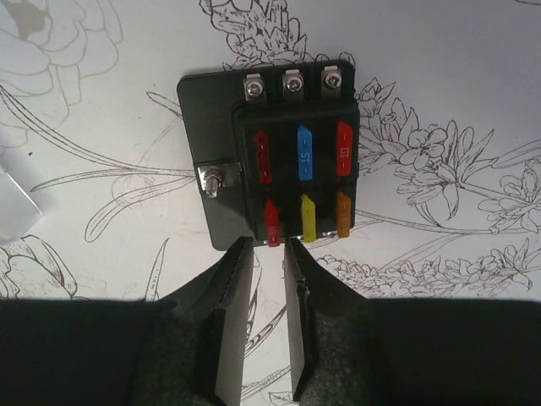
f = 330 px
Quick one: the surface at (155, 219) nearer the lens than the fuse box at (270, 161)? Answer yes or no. No.
